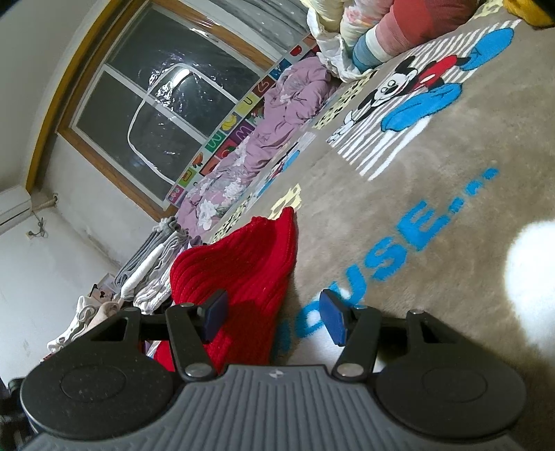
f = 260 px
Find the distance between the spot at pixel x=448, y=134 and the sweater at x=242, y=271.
Approximately 18.0 centimetres
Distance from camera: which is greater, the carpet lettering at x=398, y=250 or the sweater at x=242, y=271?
The sweater
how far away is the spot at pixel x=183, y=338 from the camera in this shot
Approximately 7.0 centimetres
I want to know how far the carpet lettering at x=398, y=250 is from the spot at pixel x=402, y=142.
Approximately 11.9 centimetres
